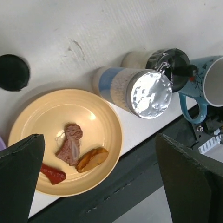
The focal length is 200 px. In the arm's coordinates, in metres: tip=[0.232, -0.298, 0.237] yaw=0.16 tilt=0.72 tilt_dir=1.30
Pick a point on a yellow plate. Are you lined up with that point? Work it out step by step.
Yellow plate: at (97, 116)
Where the gripper would land if lowered vertically: (59, 98)
Gap right in the picture ≈ 0.068 m
Gap up in the picture ≈ -0.040 m
Picture right, in the arm's axes = (cos(yaw), sin(yaw)) = (cos(0.16), sin(0.16)) = (0.987, 0.159)
Picture up, in the arm's axes = (-sin(yaw), cos(yaw)) = (-0.159, 0.987)
Move = gap right × picture right + gap up × picture up = 0.068 × (0.987, 0.159) + (-0.040) × (-0.159, 0.987) = (0.073, -0.029) m
Goal = tip + move = (0.232, -0.298) + (0.073, -0.029) = (0.305, -0.327) m
Distance to move = √(0.073² + (-0.029)²) = 0.079 m
Lined up (within 0.02 m)? 0.079 ≥ 0.02, so no
